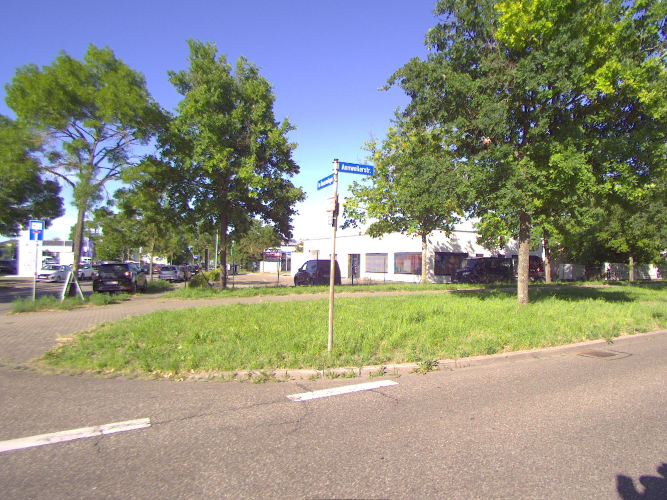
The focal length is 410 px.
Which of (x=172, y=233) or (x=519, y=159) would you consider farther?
(x=172, y=233)

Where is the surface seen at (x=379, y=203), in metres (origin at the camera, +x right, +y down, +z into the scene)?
(2.62, -2.54, 22.96)

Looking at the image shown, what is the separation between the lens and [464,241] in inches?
1437

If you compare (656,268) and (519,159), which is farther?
(656,268)

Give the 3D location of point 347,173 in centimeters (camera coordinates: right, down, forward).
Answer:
(22, -114, 640)

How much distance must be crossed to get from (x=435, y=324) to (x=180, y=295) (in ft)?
37.1

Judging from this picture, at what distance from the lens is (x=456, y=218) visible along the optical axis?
24.1m

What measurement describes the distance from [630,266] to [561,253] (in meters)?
6.50

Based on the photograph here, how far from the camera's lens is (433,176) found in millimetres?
11145

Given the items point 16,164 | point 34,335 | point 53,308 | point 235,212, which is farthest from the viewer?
point 235,212

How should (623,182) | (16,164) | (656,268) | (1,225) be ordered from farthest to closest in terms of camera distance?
1. (656,268)
2. (1,225)
3. (16,164)
4. (623,182)

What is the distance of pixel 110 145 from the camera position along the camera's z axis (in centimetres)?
1468

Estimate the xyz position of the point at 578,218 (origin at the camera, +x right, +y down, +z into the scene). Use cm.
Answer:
(1638, -204, 2667)

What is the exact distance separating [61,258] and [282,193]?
4868 cm

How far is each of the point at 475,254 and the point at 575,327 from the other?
30132 mm

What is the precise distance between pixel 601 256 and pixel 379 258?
22.5 metres

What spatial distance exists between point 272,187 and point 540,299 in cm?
1122

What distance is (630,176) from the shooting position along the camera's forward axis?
30.9 feet

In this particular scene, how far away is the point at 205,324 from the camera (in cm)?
859

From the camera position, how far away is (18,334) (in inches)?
350

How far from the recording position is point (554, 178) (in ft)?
32.8

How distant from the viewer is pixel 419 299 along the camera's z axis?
13804mm
